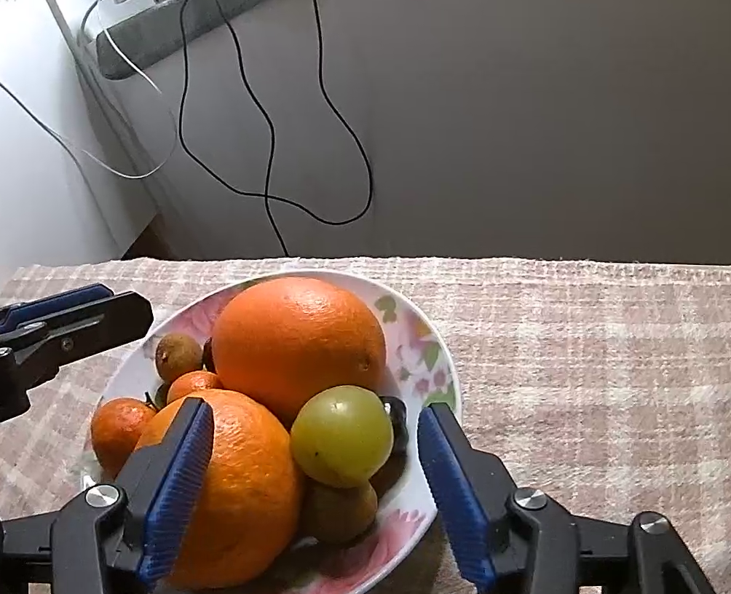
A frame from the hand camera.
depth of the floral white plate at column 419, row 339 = 0.19m
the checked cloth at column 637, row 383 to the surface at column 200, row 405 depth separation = 0.07m
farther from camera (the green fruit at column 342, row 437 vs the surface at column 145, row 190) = the surface at column 145, row 190
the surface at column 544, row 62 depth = 0.40m
